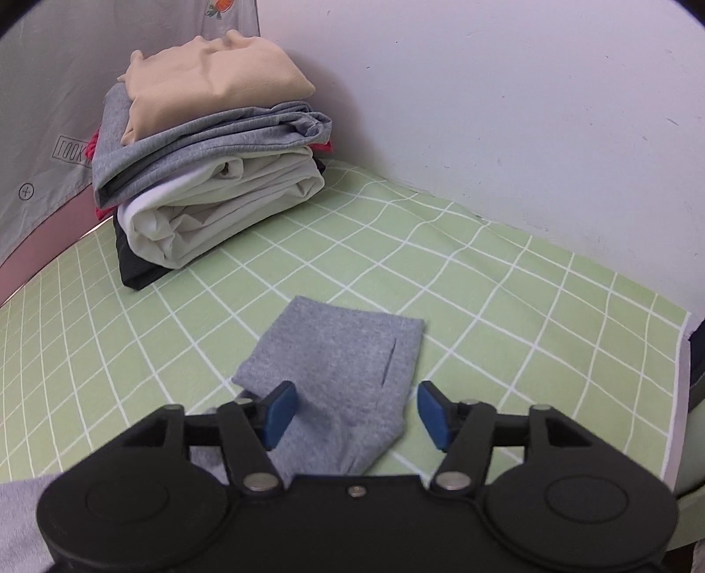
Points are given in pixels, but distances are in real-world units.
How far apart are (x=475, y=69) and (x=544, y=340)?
234 mm

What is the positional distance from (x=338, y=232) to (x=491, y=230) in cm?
14.9

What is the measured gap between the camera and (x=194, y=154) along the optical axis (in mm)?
223

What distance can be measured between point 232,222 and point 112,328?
15.3 centimetres

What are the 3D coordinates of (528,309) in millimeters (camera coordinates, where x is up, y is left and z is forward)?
(-2, -127, 225)

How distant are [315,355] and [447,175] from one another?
0.23 m

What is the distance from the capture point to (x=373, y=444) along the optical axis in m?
0.16

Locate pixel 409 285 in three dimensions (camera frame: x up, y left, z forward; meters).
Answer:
(0.016, -0.038, 0.249)

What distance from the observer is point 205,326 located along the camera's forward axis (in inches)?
9.05

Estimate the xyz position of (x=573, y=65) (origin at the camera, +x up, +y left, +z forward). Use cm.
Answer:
(18.5, -16.4, 16.0)

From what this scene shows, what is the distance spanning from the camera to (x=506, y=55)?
0.630ft

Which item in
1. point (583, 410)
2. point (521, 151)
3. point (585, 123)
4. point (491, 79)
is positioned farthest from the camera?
point (521, 151)

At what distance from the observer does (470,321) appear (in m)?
0.22

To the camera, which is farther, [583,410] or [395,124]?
[395,124]

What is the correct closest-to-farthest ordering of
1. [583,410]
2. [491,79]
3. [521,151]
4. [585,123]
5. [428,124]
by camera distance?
[583,410]
[585,123]
[491,79]
[521,151]
[428,124]

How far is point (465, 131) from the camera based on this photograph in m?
0.27

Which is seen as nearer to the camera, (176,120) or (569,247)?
(176,120)

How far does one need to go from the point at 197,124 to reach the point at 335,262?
6.92 inches

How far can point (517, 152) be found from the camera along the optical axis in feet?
0.81

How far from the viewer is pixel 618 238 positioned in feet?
0.72

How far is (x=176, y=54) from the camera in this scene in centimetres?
24.7

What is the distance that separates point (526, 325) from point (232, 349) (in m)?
0.21
